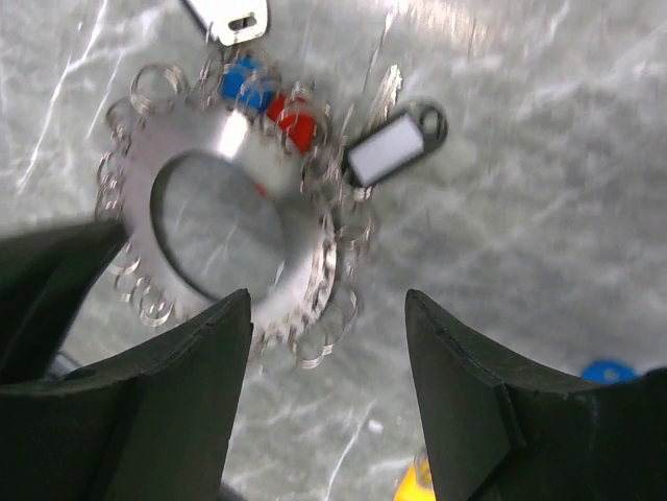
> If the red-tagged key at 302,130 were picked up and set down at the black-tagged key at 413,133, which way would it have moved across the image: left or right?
Right.
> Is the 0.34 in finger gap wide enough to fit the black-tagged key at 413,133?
No.
